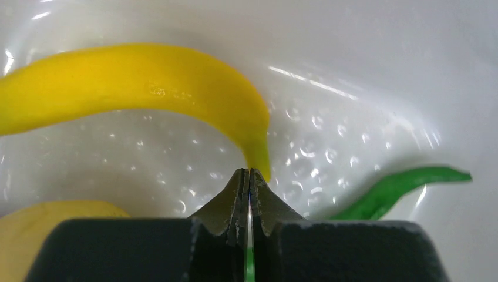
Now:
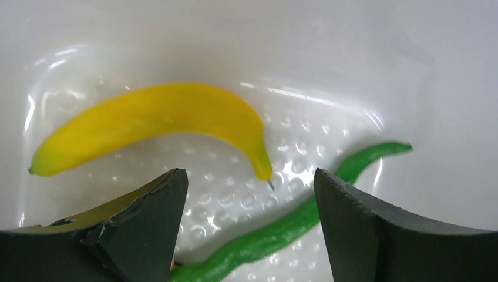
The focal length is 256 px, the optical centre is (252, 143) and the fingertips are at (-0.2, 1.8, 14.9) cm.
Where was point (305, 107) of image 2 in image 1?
[340, 106]
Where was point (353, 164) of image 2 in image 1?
[392, 186]
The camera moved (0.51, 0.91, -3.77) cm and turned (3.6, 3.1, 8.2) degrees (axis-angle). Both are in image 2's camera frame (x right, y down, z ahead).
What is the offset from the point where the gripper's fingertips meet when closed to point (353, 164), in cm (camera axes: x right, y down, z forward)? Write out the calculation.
Same point in image 1: (392, 186)
Lens distortion: small
Without the rotation = (392, 186) rotated by (-3.6, -3.1, -8.2) degrees = (382, 182)
Shift in x = 382 - 353 = 29 px
Pixels from centre = 382 - 252 = 130 px
Depth = (focal length * move right - pixels from centre * move ahead) / shift = (256 * 0.51 - 130 * (-3.77)) / 29 = (130.56 - (-490.1)) / 29 = 620.66 / 29 = 21.4 cm
Right of the camera = (x - centre x) * depth / focal length = (353 - 252) * 21.4 / 256 = 8.4 cm
Down from the camera = (y - centre y) * depth / focal length = (164 - 143) * 21.4 / 256 = 1.8 cm
Offset = (right, down, depth) - fingertips = (8.4, 1.8, 21.4) - (-0.2, 1.8, 14.9) = (8.6, 0.0, 6.5) cm
Between the fingers? no
